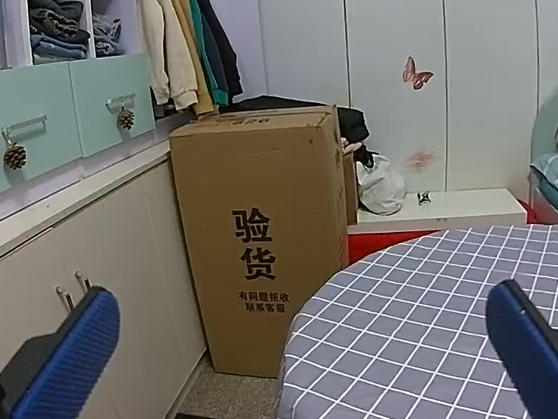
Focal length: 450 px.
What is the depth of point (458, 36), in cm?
170.7
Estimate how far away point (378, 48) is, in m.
1.778
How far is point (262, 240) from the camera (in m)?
1.265
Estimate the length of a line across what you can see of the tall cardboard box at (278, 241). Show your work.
Physical size ≈ 47.3 cm
Endpoints: (189, 255), (345, 231)
Size in pixels = √((345 - 189)² + (255 - 231)²) = 158 px
